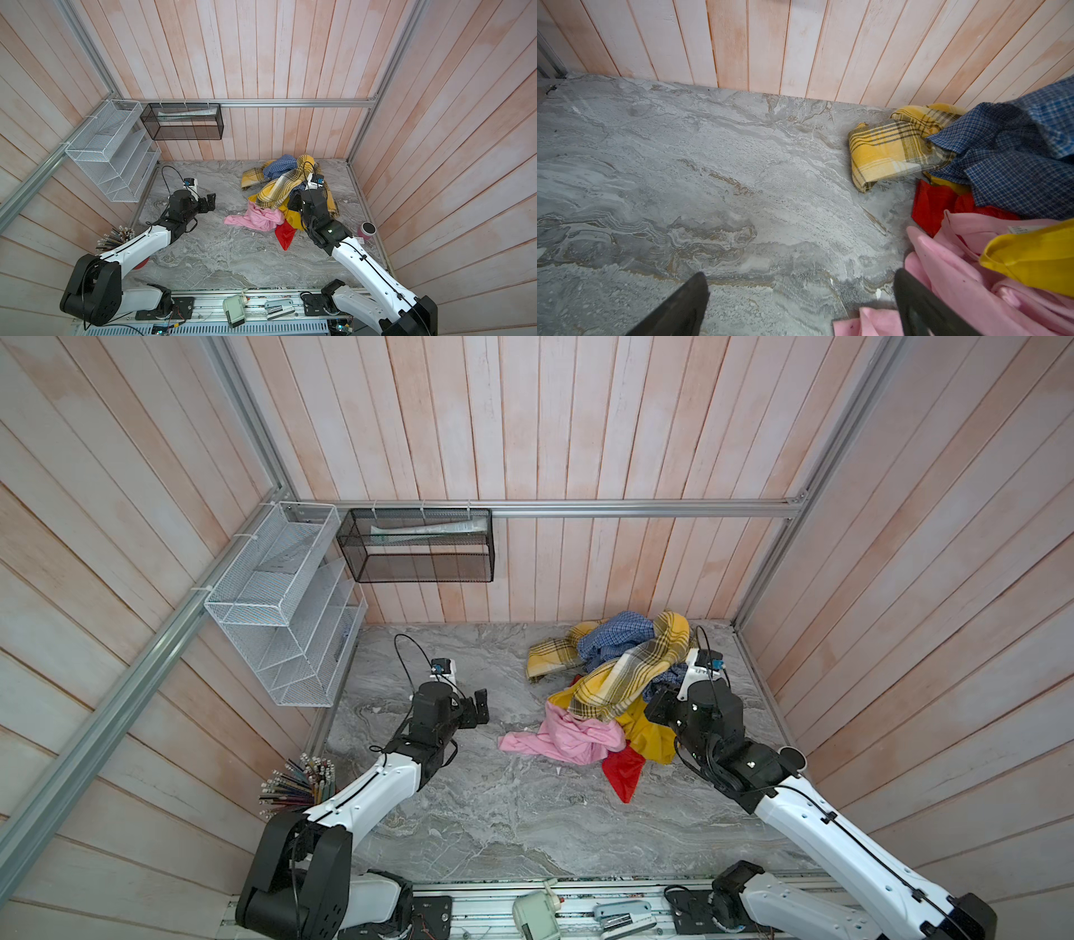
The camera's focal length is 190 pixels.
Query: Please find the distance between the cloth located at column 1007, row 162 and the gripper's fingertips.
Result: approximately 30.2 centimeters
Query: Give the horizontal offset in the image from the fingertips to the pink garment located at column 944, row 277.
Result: right 16.3 centimeters
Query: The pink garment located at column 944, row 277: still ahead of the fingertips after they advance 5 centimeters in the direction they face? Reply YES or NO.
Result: YES
